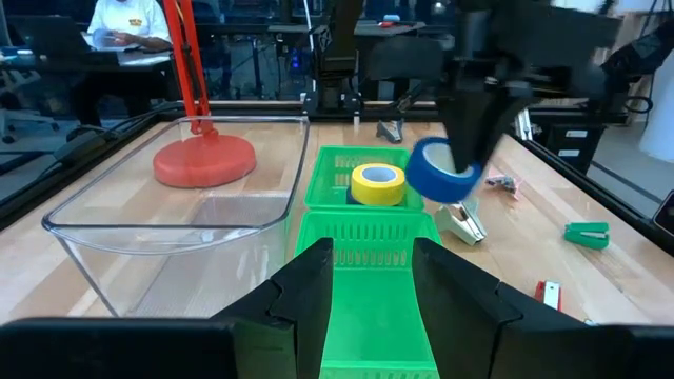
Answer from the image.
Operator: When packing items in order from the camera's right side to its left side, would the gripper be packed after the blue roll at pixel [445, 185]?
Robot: Yes
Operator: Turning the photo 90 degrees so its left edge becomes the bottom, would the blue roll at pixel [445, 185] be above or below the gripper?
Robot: Above
